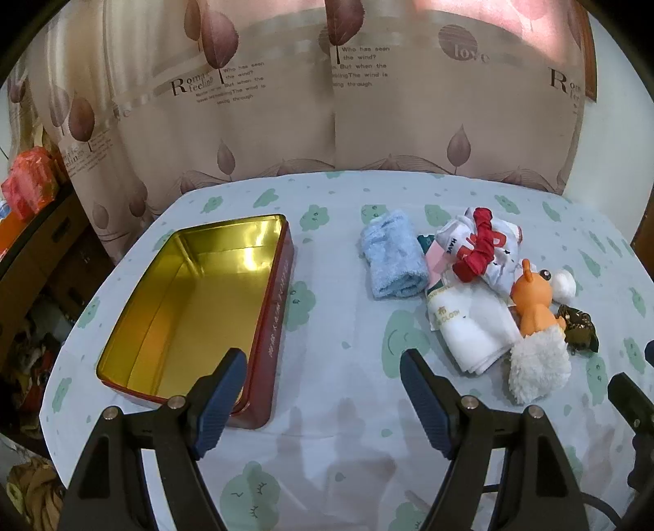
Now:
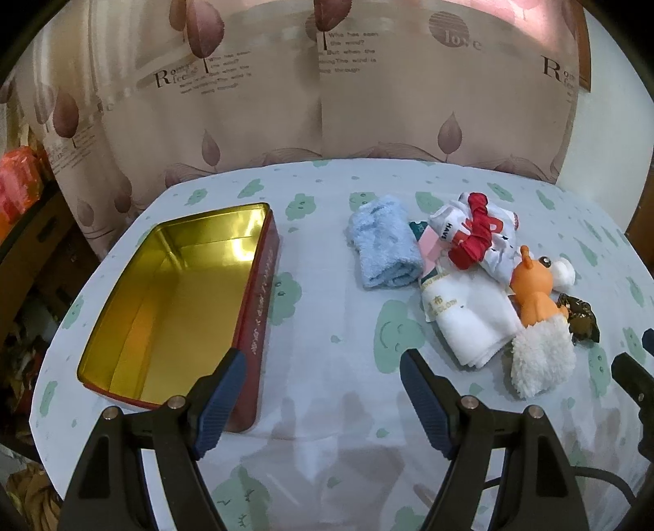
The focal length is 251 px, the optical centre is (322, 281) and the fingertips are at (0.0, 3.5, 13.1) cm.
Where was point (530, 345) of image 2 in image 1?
[527, 354]
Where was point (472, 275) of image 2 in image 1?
[474, 287]
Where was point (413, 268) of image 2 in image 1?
[419, 280]
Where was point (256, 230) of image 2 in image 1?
[271, 240]
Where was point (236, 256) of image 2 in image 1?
[252, 264]
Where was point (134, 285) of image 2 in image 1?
[153, 289]
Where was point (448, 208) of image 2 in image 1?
[454, 223]
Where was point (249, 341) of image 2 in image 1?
[266, 345]
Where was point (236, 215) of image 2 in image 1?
[252, 225]
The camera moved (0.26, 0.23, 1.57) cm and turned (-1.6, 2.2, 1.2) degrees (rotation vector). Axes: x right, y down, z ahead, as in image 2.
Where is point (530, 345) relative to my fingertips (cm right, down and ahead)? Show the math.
In image 1: (527, 354)
Lens distortion: large, but it mostly cancels out here
With the camera's turn undone = (527, 354) rotated by (1.6, -2.2, -1.2) degrees = (511, 340)
Parallax in x = 511 − 530 = -19 px
Pixels from centre = 511 − 322 = 189 px
Depth = (focal length × move right − pixels from centre × move ahead) ÷ parallax = (251 × 0.26 − 189 × 1.57) ÷ (-19) = (65.26 − 296.73) ÷ (-19) = -231.47 ÷ (-19) = 12.2 cm
Right of the camera ≈ 14.0 cm
Down from the camera ≈ 4.3 cm
From the fingertips = (right, down, depth) − fingertips = (14.0, 4.3, 12.2) − (0.0, 3.5, 13.1) = (14.0, 0.8, -0.9) cm
Between the fingers? no
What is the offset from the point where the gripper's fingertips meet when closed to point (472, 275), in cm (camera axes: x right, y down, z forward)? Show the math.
In image 1: (474, 287)
Lens distortion: too large to triangulate
Depth by eye ≈ 18.0 cm
Right of the camera ≈ 12.3 cm
Down from the camera ≈ -0.5 cm
From the fingertips = (right, down, depth) − fingertips = (12.3, -0.5, 18.0) − (0.0, 3.5, 13.1) = (12.3, -4.0, 4.9) cm
Between the fingers? no
